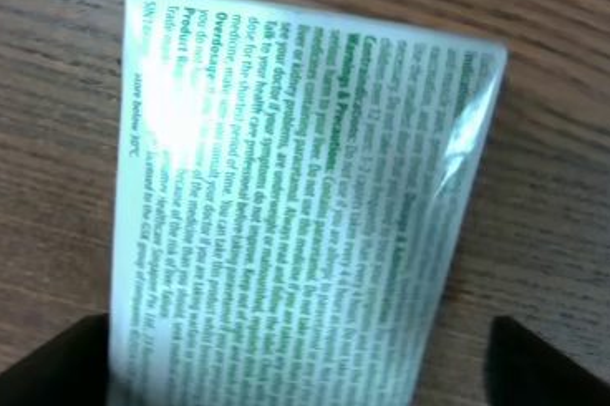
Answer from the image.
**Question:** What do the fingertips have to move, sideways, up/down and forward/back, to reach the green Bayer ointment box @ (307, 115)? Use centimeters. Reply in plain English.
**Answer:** 0.2 cm right, 4.4 cm up and 0.3 cm back, relative to the hand.

